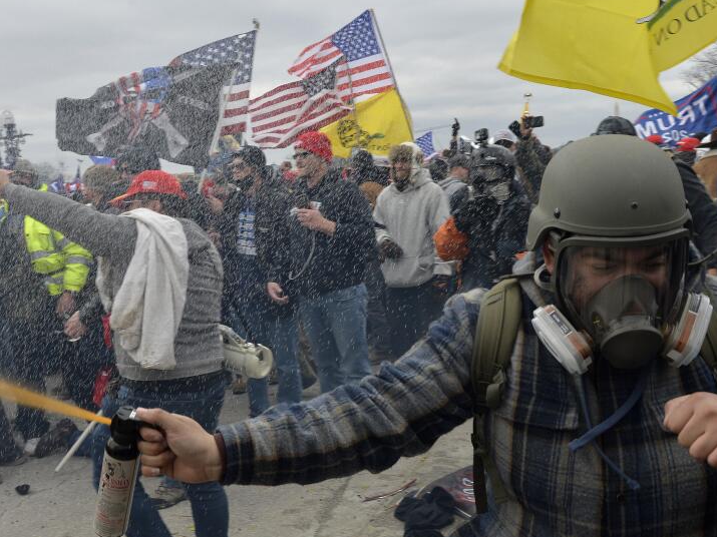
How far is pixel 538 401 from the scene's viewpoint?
169cm

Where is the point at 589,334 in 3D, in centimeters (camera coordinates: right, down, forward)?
(45, 13, 163)

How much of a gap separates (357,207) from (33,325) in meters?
2.80

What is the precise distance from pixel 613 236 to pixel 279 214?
538 cm

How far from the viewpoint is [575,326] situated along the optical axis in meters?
1.66

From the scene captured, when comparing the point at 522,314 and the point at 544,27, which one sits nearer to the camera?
the point at 522,314

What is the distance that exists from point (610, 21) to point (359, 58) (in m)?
6.69

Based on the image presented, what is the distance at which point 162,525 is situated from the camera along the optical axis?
12.9 ft

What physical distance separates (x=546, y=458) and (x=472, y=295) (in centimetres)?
41

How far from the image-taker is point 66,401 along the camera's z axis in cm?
751

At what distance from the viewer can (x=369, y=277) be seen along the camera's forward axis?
881cm

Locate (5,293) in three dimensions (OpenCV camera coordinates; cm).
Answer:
(-281, 20, 643)

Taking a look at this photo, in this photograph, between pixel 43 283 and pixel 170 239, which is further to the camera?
pixel 43 283

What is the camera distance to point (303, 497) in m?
5.25

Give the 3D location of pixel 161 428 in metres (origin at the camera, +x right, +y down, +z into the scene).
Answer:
(-0.42, 0.34, 1.73)

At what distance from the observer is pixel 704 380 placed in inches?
66.1

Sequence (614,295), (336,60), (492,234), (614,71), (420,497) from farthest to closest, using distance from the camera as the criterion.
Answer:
(336,60), (492,234), (420,497), (614,71), (614,295)

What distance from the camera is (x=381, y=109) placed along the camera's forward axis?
10.1 meters

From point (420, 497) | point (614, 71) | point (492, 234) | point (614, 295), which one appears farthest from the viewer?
point (492, 234)

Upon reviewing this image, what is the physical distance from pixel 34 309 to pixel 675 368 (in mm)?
5874

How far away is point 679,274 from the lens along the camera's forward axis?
1.65 m

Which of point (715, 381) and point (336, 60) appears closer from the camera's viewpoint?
point (715, 381)

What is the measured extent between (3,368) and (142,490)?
3.27m
